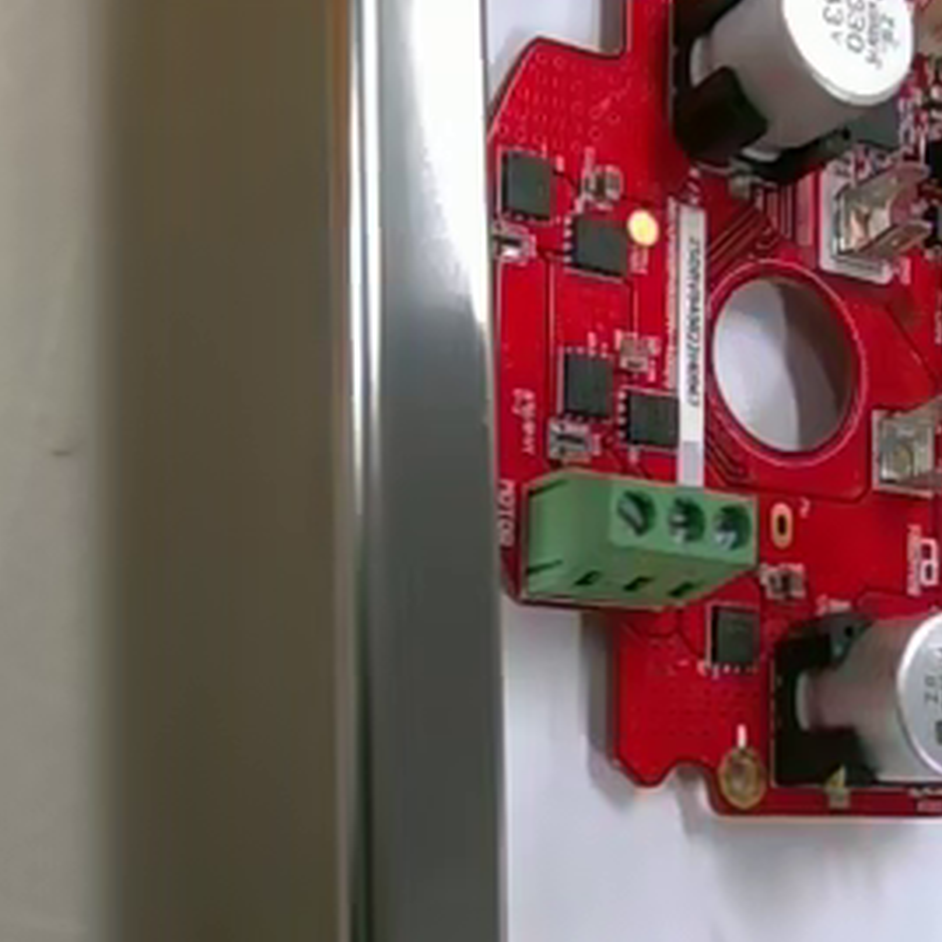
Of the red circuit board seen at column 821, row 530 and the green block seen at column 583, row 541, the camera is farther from the red circuit board.
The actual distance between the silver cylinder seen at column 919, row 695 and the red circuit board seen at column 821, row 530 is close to one inch.
